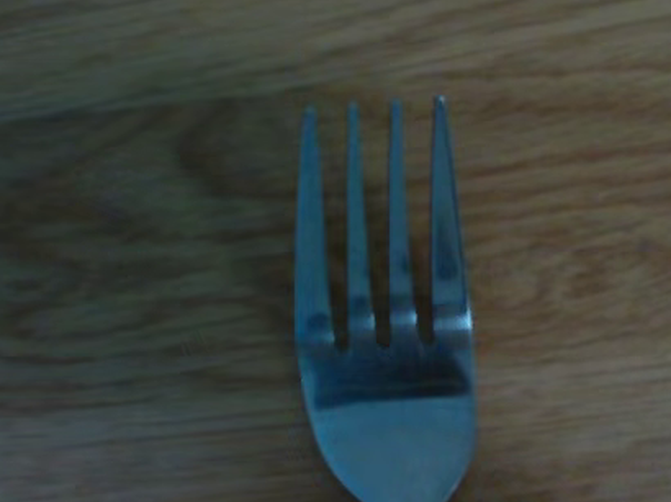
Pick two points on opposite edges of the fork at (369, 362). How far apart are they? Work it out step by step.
True size ≈ 2.7 cm
Opposite edges: (298, 367), (471, 355)
Size in the image = sqrt((471 - 298)^2 + (367 - 355)^2) = 173 px
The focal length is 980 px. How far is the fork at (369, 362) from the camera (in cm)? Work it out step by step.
Distance from the camera = focal length * true size / size in the image = 980 * 2.7 / 173 = 15.3 cm
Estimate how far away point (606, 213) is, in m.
0.164
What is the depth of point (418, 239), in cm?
16.4
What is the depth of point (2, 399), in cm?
16.4
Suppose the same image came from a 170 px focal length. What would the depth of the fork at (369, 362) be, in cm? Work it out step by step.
Distance from the camera = focal length * true size / size in the image = 170 * 2.7 / 173 = 2.7 cm
